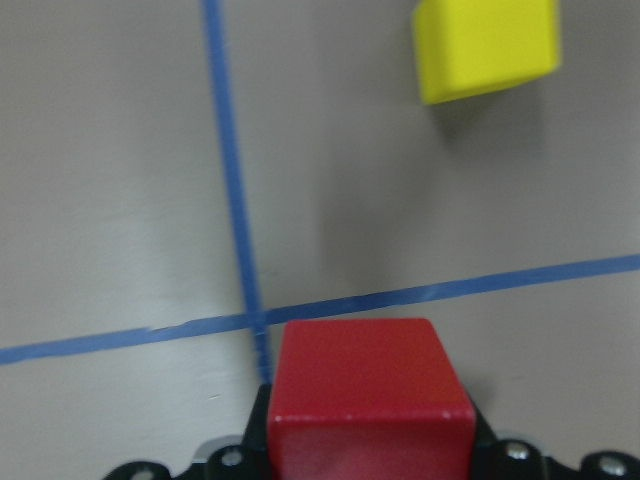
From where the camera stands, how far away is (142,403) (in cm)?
28.3

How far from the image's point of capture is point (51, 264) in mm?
267

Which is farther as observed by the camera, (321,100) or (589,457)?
(321,100)

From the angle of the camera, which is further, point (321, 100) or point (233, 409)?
point (233, 409)

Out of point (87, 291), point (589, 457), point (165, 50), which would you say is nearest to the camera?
point (589, 457)

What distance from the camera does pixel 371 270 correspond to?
0.273 meters

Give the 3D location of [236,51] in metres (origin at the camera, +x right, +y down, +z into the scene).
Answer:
(-0.046, -0.103, 0.250)

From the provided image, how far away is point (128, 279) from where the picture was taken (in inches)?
10.63

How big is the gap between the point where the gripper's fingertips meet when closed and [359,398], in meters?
0.047

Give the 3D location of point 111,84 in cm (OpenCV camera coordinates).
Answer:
(-11.5, -8.5, 25.1)

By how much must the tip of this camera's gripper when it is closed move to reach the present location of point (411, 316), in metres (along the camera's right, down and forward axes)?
(0.041, -0.013, 0.119)

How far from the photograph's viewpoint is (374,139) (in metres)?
0.260

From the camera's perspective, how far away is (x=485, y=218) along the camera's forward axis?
270 millimetres

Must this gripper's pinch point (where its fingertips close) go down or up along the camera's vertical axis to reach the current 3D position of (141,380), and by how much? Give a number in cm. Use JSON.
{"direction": "down", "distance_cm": 2.7}

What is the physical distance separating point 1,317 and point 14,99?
12.6cm

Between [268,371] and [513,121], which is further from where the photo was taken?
[268,371]

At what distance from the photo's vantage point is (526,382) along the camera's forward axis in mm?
288

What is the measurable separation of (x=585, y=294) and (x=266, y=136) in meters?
0.211

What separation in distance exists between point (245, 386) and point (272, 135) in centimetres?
15.1

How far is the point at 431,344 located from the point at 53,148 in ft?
0.759

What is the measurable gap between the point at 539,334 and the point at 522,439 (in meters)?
0.192

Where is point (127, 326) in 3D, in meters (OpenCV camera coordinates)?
(-0.116, 0.050, 0.275)

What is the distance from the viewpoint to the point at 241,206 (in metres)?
0.265

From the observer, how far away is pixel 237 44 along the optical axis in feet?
0.819

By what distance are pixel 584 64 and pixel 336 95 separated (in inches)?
5.47

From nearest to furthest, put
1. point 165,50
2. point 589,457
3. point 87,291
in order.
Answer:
1. point 589,457
2. point 165,50
3. point 87,291

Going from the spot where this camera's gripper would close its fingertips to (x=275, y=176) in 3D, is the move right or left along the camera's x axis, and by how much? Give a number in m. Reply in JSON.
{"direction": "left", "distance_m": 0.039}
